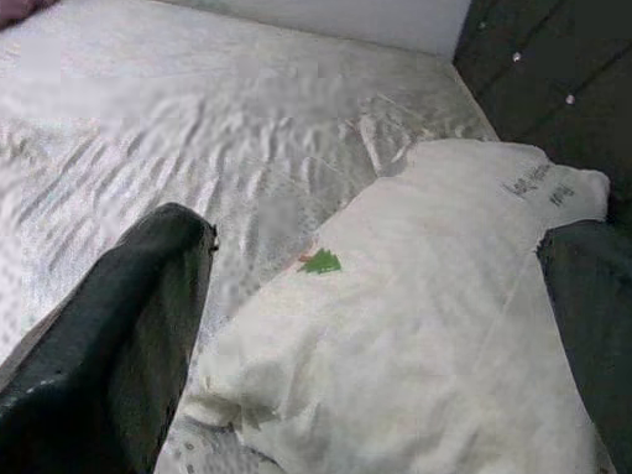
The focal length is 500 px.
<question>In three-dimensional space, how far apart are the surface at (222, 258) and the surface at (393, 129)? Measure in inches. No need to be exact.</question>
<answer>22 inches.</answer>
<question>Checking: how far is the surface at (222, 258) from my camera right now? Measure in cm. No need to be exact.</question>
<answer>65 centimetres.</answer>
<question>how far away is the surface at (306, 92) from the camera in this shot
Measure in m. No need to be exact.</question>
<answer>1.12 metres.</answer>
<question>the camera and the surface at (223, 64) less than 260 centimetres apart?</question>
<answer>Yes.</answer>
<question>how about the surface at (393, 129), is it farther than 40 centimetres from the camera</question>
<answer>Yes.</answer>
